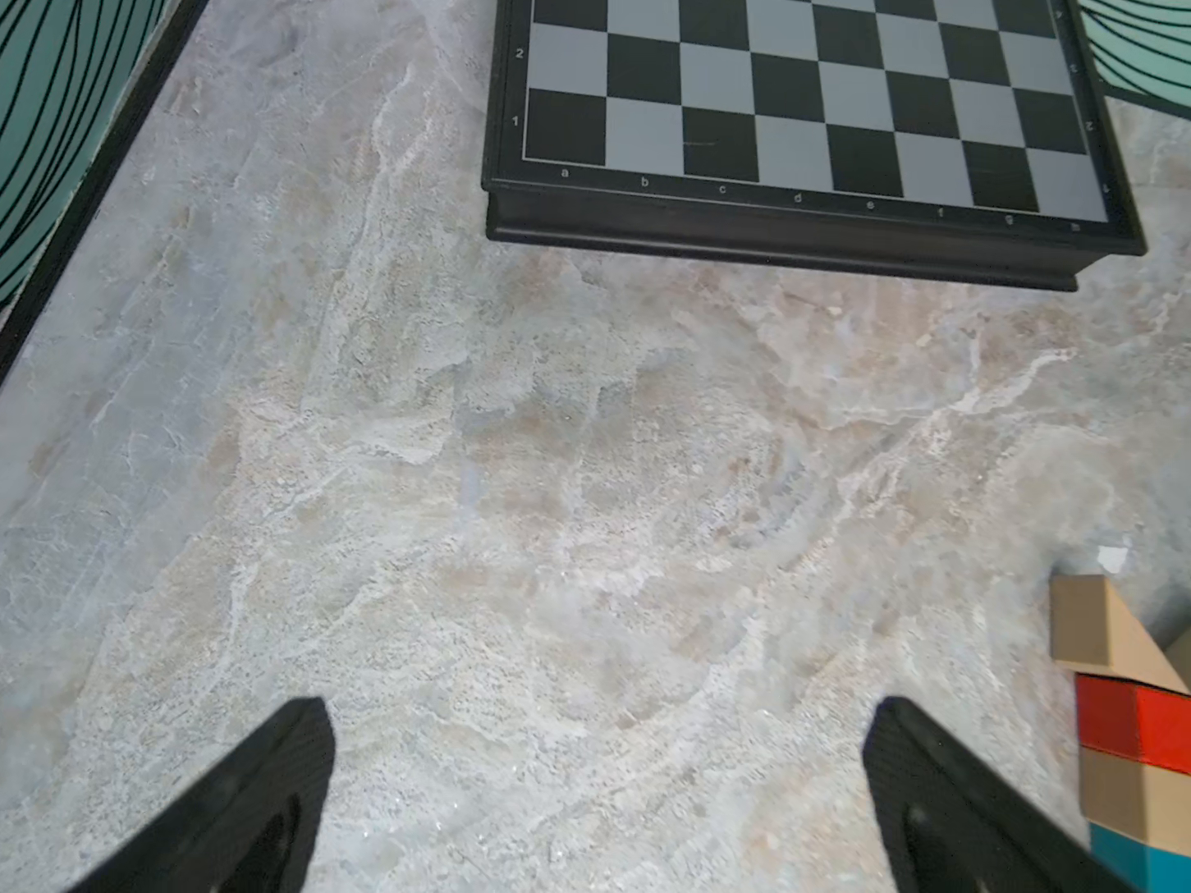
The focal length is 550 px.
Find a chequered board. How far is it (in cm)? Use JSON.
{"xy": [764, 63], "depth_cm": 30.4}
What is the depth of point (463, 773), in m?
0.231
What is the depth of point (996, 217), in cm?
29.3
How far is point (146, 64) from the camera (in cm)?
34.9
